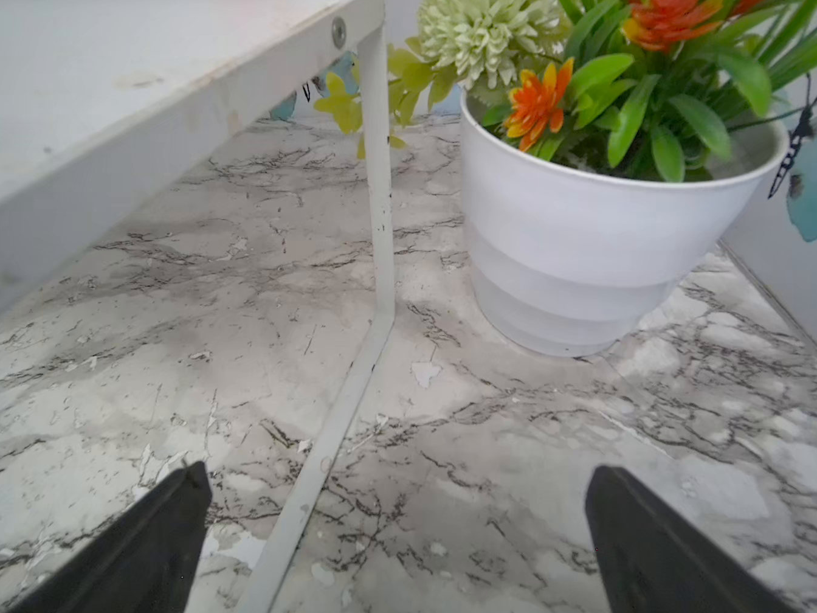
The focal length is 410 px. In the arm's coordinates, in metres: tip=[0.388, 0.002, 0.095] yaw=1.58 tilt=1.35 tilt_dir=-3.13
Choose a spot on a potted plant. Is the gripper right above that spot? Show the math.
Potted plant: at (648, 145)
Going straight down, the gripper lands at: (390, 607)
Error right in the picture: about 0.101 m
Error up in the picture: about 0.109 m
Picture right, in the arm's axes = (cos(yaw), sin(yaw)) = (cos(1.58), sin(1.58)) = (-0.009, 1.000)
Picture up, in the arm's axes = (-sin(yaw), cos(yaw)) = (-1.000, -0.009)
Move = error right * picture right + error up * picture up = 0.101 * (-0.009, 1.000) + 0.109 * (-1.000, -0.009) = (-0.110, 0.100) m
Goal = tip + move = (0.388, 0.002) + (-0.110, 0.100) = (0.278, 0.102) m
Length of the move = sqrt((-0.110)^2 + 0.100^2) = 0.149 m
Lined up (within 0.02 m)? 0.149 >= 0.02, so no
